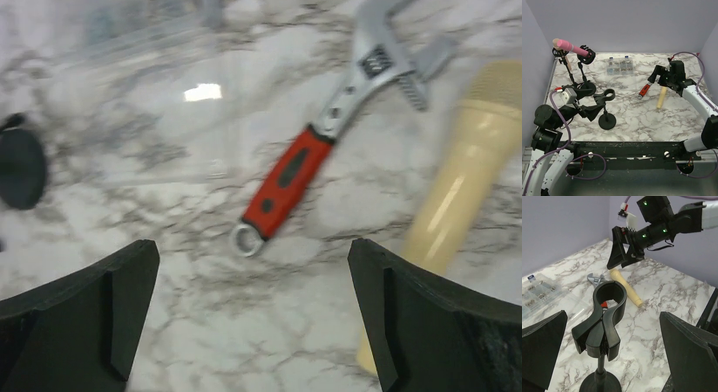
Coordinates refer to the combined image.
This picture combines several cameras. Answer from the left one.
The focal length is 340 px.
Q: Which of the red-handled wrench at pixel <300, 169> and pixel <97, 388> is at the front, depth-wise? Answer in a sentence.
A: Of the red-handled wrench at pixel <300, 169> and pixel <97, 388>, the one in front from the camera's view is pixel <97, 388>.
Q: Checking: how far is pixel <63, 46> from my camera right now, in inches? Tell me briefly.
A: The distance between the lens and pixel <63, 46> is 17.0 in.
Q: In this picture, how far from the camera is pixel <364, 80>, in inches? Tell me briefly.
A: The z-distance from the camera to pixel <364, 80> is 10.6 in.
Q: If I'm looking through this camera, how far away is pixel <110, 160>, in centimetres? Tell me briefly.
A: The depth of pixel <110, 160> is 40.0 cm.
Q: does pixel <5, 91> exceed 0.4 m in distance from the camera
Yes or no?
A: yes
